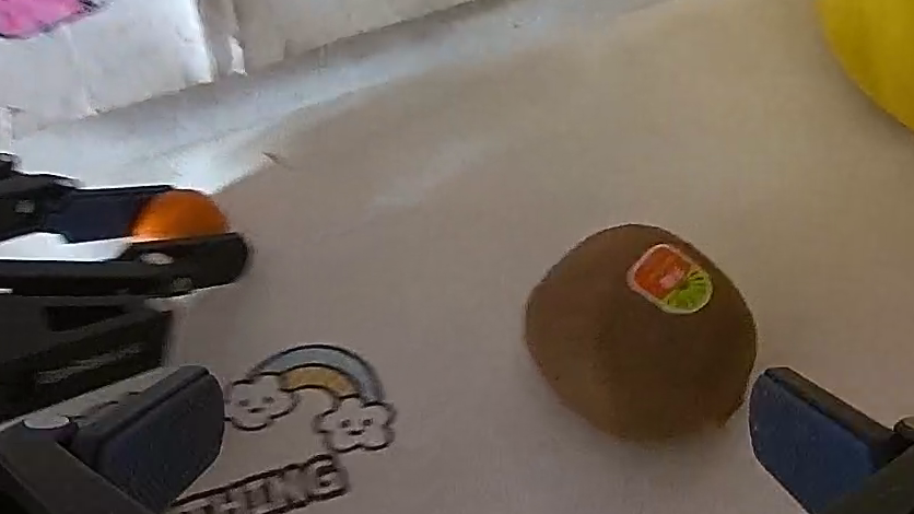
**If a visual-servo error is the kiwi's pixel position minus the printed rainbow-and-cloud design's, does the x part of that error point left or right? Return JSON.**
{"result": "right"}

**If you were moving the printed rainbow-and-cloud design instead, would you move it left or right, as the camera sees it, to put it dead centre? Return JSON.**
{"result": "right"}

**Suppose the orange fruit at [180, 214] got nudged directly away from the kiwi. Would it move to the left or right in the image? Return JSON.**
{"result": "left"}

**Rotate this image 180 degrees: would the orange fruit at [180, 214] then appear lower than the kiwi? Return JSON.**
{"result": "yes"}

